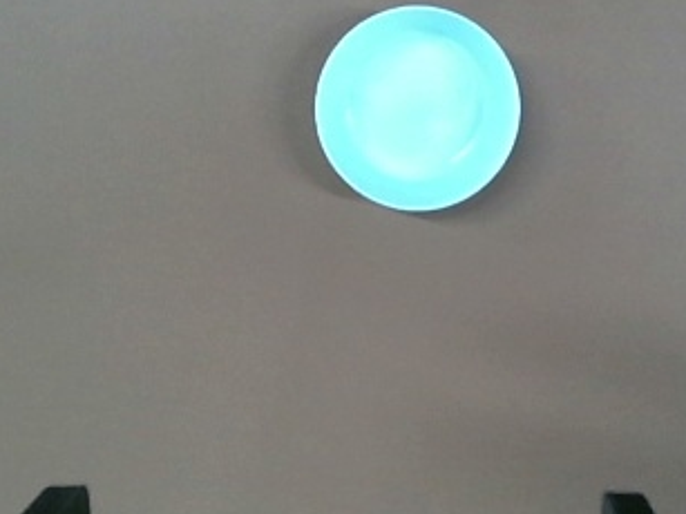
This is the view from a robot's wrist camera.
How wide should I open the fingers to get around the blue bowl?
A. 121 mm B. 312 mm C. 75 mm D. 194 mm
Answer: A. 121 mm
